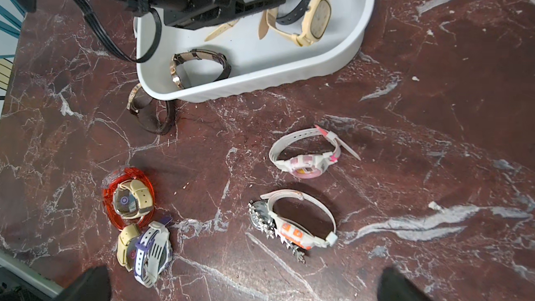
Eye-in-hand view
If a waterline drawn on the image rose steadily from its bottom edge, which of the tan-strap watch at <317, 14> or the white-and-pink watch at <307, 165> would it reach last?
The tan-strap watch
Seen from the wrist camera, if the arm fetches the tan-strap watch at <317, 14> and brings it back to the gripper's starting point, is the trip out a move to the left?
No
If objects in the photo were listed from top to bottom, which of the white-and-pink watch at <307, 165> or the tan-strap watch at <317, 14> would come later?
The white-and-pink watch
